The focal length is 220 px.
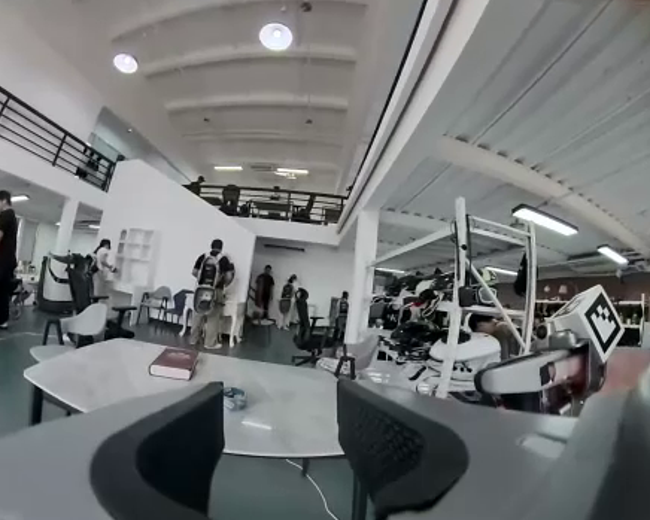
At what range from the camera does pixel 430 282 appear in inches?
64.97

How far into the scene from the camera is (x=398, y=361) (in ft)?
5.00

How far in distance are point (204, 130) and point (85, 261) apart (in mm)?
7437

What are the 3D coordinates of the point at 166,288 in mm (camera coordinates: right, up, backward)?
(-3121, -542, -3740)

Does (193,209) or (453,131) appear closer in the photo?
(453,131)

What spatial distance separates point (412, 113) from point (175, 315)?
4.60 metres

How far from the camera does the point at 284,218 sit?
6.01 meters

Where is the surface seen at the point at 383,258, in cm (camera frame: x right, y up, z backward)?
(63.8, 1.9, -244.9)

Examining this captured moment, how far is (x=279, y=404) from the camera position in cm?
67.5

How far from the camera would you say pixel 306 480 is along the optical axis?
1018mm

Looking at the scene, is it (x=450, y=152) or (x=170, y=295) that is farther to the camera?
(x=170, y=295)

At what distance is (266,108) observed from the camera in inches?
234.72

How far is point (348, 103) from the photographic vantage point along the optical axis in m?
5.85

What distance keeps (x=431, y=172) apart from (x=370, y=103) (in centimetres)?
354.4

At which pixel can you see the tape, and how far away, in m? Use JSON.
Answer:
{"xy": [236, 401], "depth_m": 0.574}

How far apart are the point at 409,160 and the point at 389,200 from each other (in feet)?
5.05

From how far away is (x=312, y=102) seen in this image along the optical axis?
227.82 inches

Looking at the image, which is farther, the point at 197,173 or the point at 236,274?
the point at 197,173
